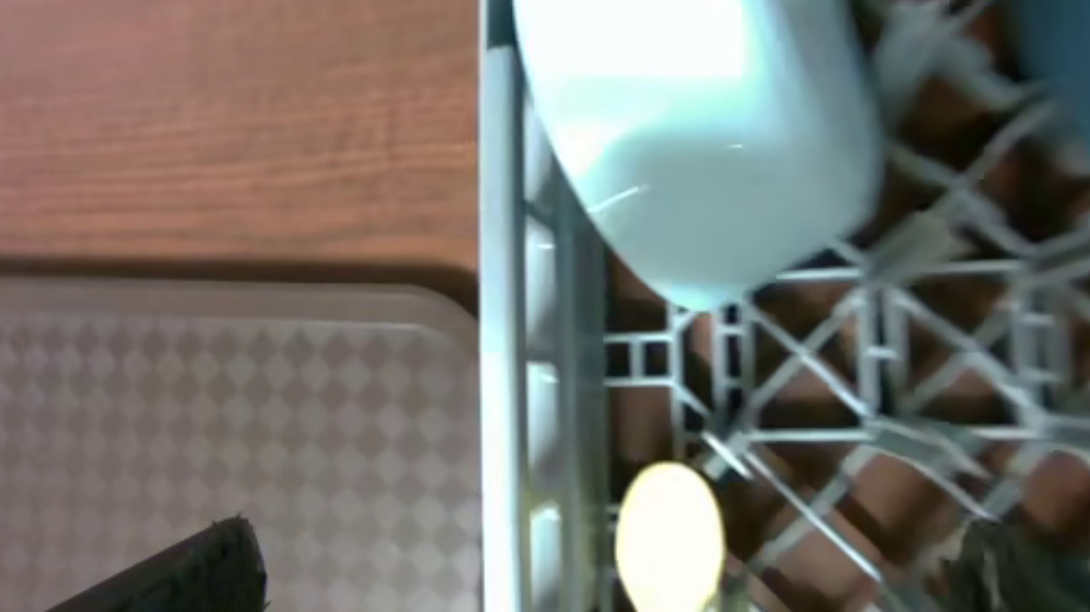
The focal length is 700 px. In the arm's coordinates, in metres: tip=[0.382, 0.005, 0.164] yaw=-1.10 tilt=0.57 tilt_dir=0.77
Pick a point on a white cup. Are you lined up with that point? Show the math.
White cup: at (697, 78)
Going straight down, the gripper lands at: (671, 482)
Gap right in the image: about 0.011 m
Gap up in the image: about 0.091 m
Image right, in the arm's axes = (cos(yaw), sin(yaw)) = (cos(-1.10), sin(-1.10)) = (0.454, -0.891)
Image up, in the arm's axes = (-sin(yaw), cos(yaw)) = (0.891, 0.454)
Move = gap right * image right + gap up * image up = 0.011 * (0.454, -0.891) + 0.091 * (0.891, 0.454) = (0.086, 0.032) m
Goal = tip + move = (0.382, 0.005) + (0.086, 0.032) = (0.468, 0.037) m
Length of the move = sqrt(0.086^2 + 0.032^2) = 0.092 m
Lined up (within 0.02 m)? 0.092 >= 0.02, so no
